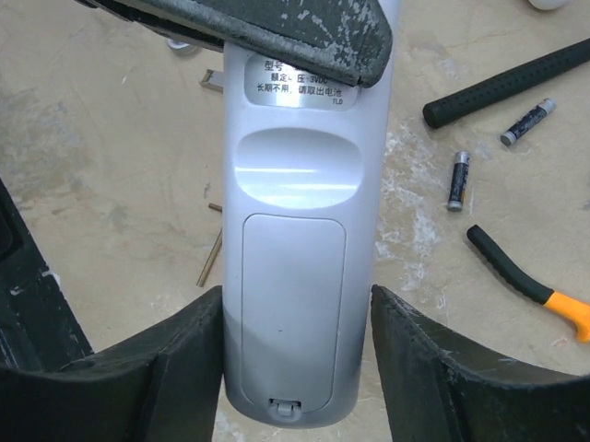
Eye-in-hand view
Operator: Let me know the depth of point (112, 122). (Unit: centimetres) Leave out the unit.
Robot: 36.0
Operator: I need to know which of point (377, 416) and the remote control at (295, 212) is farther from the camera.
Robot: point (377, 416)
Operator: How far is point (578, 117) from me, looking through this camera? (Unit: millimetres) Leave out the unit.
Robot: 273
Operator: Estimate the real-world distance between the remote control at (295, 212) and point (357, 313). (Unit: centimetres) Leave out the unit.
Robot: 3.5
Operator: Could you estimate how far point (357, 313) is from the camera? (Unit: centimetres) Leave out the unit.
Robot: 11.5
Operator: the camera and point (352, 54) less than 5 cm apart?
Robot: no
